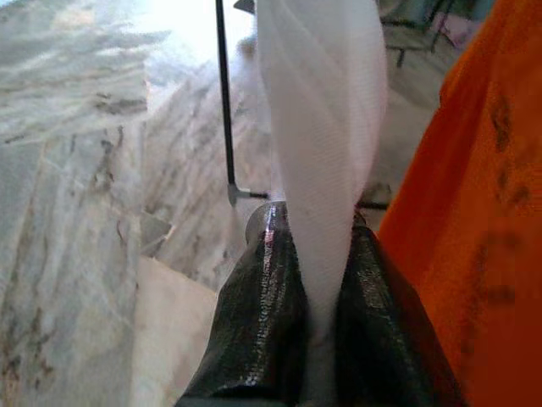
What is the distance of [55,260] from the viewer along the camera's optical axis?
0.810 meters

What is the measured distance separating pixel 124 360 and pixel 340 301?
76.7 cm

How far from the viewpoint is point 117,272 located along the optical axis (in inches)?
31.26

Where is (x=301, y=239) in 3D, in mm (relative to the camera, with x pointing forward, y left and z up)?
(63, -6, -7)

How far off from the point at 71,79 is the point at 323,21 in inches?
52.85

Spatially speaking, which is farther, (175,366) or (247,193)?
(247,193)

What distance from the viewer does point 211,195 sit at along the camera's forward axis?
907 millimetres

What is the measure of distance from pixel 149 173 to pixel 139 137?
14.3 centimetres

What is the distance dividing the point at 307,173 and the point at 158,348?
0.753 m

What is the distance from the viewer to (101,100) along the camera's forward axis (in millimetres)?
1102

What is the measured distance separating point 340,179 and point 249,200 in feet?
2.743

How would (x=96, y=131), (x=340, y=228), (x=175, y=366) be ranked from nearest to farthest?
(x=340, y=228) < (x=175, y=366) < (x=96, y=131)

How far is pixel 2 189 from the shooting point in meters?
0.919

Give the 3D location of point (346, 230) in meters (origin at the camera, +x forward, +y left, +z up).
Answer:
(0.063, -0.014, -0.006)

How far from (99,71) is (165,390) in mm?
1039

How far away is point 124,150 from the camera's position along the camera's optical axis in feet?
3.242

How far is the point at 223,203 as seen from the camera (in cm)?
89.4

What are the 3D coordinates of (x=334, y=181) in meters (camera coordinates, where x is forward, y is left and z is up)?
(0.062, -0.011, 0.003)

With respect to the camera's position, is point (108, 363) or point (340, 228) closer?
point (340, 228)

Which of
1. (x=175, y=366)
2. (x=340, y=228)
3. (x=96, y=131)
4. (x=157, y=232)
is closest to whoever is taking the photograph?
(x=340, y=228)

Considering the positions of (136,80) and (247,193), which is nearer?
(247,193)

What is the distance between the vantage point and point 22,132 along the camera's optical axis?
102.8 cm

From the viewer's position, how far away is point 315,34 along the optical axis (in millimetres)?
68
